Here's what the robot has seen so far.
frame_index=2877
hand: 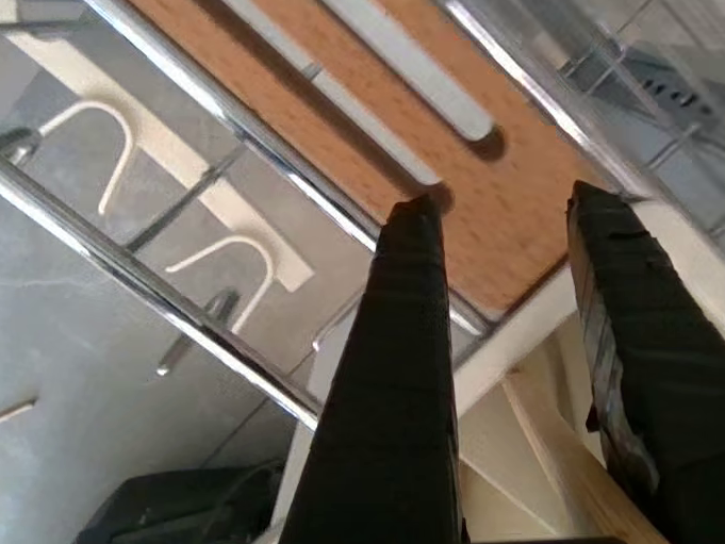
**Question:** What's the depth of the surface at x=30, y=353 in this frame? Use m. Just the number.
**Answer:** 0.874

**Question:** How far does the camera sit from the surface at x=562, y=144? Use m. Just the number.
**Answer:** 0.179

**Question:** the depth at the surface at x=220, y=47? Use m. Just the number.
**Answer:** 0.174

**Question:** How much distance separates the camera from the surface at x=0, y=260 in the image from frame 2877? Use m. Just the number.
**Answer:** 0.822

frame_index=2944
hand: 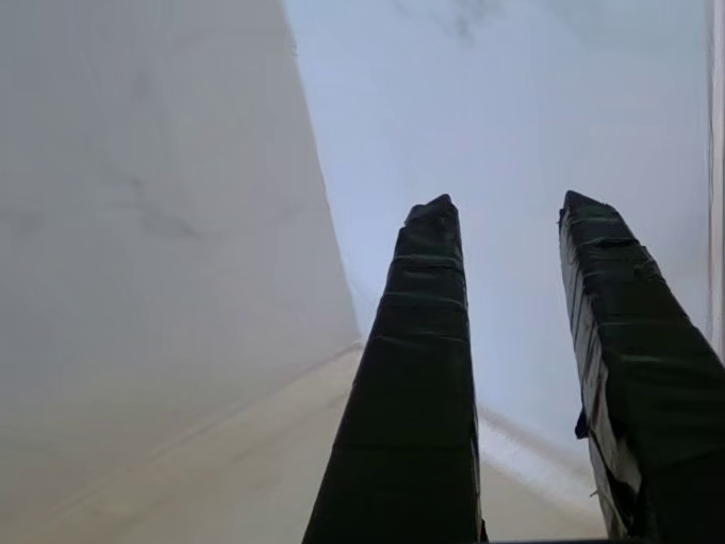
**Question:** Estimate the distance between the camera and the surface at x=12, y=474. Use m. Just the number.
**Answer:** 0.649

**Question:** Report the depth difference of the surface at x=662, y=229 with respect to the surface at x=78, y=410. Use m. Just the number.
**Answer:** -0.268

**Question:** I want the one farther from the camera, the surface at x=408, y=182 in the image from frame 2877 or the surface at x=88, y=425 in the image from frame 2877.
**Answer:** surface at x=88, y=425 in the image from frame 2877

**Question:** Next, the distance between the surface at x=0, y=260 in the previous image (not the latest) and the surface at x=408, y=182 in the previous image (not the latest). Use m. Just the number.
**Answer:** 0.760

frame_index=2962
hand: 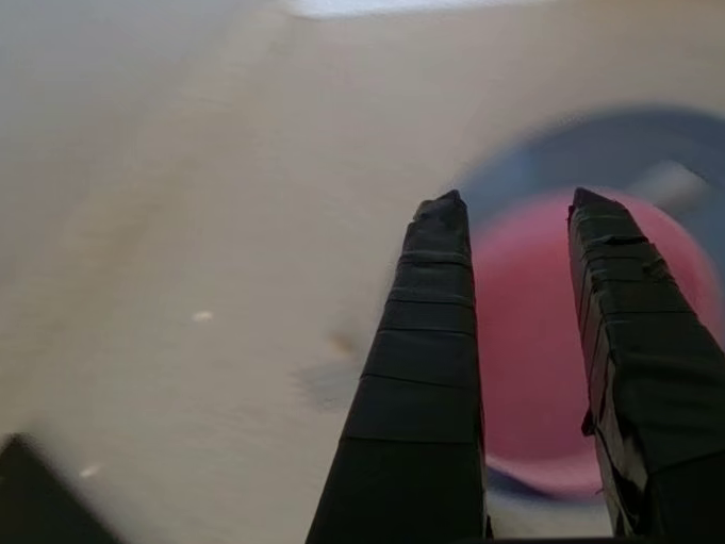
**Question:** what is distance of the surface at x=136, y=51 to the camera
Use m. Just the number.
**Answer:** 0.638

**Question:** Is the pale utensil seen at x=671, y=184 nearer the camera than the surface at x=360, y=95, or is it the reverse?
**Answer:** pale utensil seen at x=671, y=184

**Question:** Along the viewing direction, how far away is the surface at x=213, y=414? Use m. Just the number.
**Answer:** 0.427

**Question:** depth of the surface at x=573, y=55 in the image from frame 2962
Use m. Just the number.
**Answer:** 0.431

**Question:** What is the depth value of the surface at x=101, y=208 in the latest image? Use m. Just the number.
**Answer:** 0.633

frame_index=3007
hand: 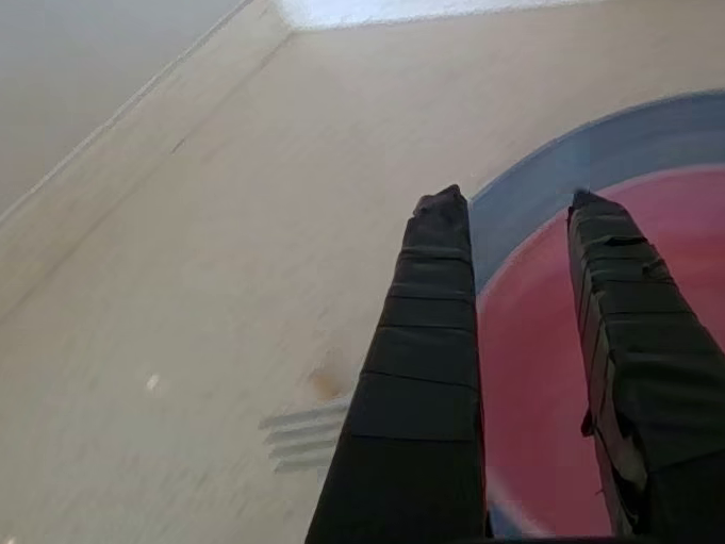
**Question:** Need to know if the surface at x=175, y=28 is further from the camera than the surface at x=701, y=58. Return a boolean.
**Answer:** true

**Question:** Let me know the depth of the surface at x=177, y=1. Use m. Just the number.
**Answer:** 0.585

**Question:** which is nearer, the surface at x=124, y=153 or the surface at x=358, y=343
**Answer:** surface at x=358, y=343

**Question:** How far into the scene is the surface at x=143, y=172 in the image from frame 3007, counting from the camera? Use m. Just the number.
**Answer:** 0.558

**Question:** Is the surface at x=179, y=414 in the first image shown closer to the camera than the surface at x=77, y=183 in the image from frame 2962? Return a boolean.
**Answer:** false

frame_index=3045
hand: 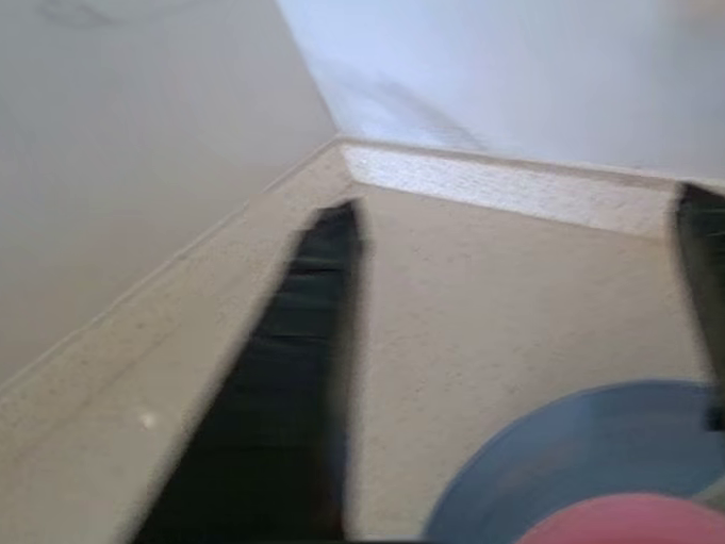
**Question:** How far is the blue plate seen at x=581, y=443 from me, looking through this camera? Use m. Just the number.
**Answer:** 0.337

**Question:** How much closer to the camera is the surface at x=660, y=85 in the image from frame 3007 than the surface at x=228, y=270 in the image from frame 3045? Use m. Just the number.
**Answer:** 0.322

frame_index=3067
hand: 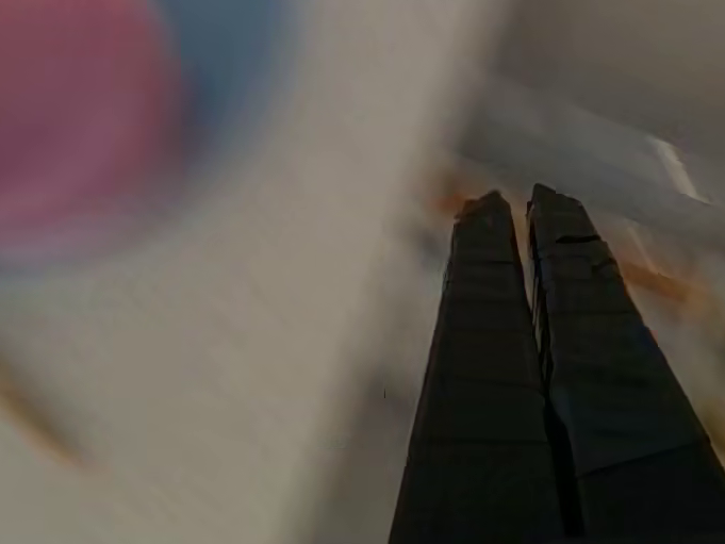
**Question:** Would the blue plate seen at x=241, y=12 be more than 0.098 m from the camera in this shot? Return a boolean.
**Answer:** true

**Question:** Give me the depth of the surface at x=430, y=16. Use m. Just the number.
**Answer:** 0.229

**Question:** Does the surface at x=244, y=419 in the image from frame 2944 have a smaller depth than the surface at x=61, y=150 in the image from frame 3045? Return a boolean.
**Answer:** false

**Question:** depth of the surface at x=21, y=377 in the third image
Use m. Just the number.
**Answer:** 0.580

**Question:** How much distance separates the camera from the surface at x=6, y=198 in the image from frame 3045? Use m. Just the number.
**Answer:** 0.549

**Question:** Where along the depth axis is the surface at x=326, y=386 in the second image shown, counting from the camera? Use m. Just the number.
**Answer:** 0.799

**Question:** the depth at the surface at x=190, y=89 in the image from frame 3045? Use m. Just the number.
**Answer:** 0.616

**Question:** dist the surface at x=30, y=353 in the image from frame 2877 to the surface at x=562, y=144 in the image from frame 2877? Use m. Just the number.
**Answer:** 0.833

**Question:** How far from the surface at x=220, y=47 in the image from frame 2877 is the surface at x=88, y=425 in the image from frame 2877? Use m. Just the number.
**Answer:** 0.834

